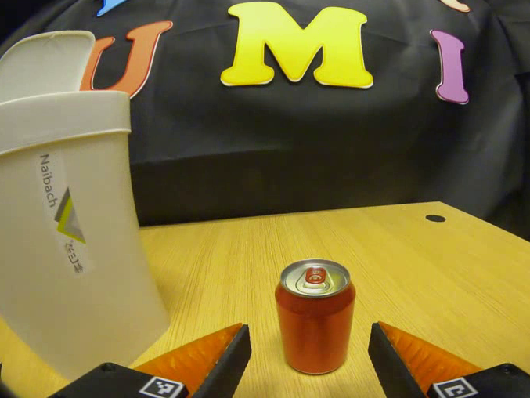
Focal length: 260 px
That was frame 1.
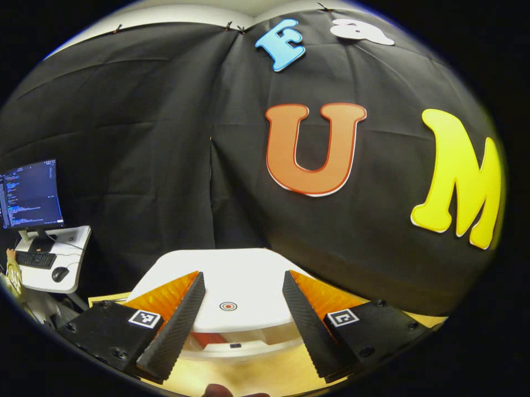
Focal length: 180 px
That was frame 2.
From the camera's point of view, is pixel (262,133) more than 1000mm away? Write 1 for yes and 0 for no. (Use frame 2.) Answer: 0
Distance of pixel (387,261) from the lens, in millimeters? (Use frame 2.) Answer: 321
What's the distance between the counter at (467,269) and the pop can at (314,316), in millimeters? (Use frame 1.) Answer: 309
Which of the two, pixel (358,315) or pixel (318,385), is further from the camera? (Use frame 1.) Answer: pixel (358,315)
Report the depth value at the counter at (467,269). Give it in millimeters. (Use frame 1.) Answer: 279
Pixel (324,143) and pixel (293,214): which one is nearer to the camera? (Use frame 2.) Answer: pixel (324,143)
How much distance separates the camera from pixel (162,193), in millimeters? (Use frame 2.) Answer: 637
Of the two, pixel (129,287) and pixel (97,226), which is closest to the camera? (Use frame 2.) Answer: pixel (97,226)
